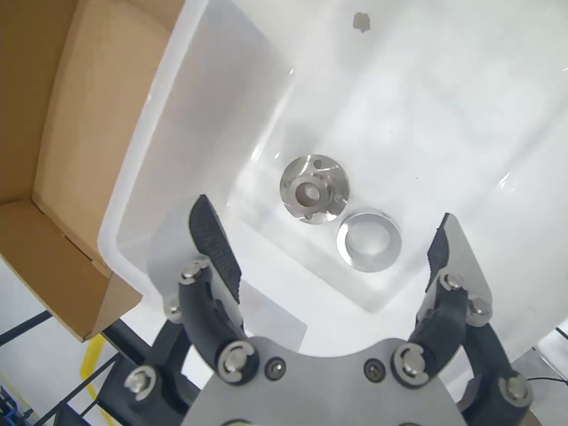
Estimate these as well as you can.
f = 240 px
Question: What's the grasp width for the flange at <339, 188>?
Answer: 0.054 m

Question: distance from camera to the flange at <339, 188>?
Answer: 0.179 m

